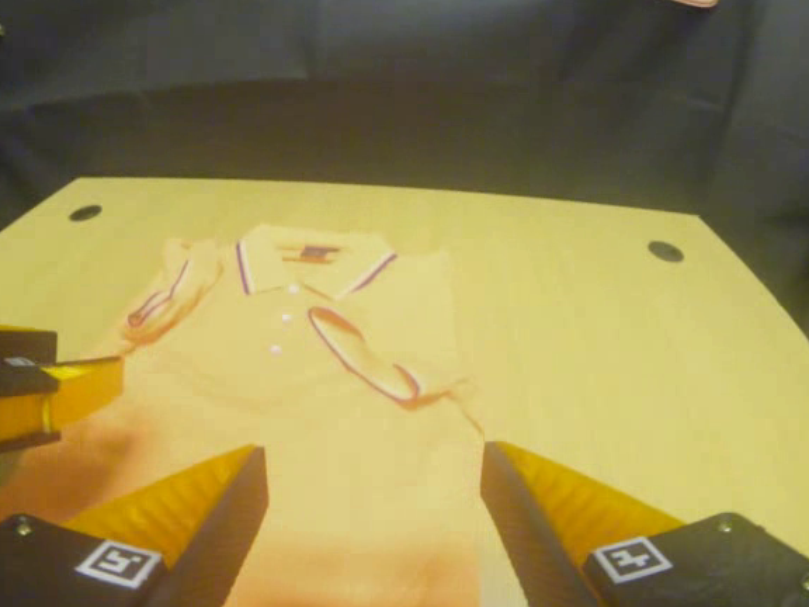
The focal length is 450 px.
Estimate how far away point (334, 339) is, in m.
0.367
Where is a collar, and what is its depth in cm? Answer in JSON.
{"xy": [332, 262], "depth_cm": 46.7}
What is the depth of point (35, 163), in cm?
68.5
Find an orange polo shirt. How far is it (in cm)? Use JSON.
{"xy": [288, 346], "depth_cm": 36.2}
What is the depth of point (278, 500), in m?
0.237
